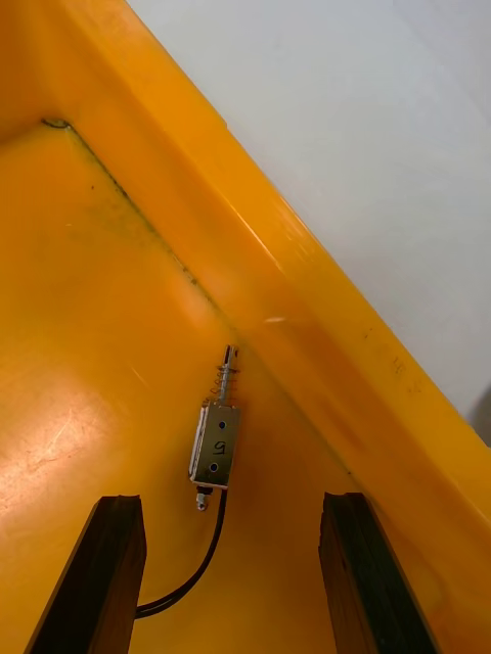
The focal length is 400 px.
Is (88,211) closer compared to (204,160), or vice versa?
(204,160)

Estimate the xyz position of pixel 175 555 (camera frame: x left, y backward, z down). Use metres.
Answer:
(0.023, -0.154, 0.092)

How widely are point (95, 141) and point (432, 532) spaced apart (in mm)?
198

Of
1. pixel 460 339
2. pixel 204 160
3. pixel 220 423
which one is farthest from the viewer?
pixel 460 339

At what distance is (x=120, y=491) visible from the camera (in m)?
0.15

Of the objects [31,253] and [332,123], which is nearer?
[31,253]

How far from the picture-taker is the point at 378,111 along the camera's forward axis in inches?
8.29

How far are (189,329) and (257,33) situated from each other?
15.8 centimetres

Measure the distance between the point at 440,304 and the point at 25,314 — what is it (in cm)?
18.9

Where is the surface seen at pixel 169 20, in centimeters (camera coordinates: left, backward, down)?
(3.3, -19.5, -14.6)

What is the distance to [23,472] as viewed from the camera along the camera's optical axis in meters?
0.15

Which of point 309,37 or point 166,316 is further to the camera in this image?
point 309,37

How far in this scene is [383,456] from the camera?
13.6 cm

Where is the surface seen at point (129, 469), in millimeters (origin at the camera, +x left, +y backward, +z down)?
(41, -156, 59)

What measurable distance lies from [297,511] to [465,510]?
7.1cm

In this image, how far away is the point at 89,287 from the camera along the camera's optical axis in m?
0.17

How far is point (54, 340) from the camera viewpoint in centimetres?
15.9

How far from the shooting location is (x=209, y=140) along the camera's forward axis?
113 millimetres

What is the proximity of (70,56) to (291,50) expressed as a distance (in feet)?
0.41

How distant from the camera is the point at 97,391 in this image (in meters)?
0.16

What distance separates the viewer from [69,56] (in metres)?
0.13

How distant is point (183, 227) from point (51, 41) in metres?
0.07

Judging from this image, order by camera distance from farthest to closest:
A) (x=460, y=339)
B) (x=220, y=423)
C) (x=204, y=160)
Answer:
(x=460, y=339)
(x=220, y=423)
(x=204, y=160)
